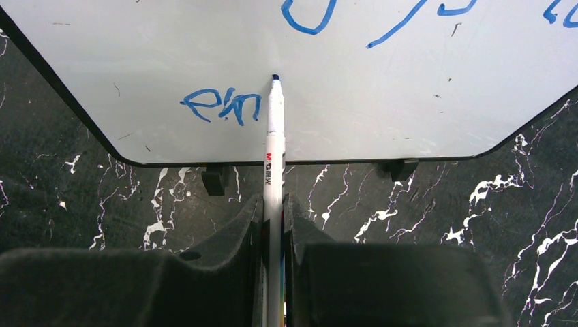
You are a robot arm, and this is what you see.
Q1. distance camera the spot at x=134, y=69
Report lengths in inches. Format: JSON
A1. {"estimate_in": 5.5}

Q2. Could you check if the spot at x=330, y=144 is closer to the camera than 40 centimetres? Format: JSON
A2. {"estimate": true}

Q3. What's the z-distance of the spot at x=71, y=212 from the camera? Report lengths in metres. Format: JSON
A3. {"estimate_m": 0.237}

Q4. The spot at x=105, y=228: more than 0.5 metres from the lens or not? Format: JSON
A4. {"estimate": false}

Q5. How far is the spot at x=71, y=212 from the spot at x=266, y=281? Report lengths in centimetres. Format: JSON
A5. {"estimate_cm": 20.3}

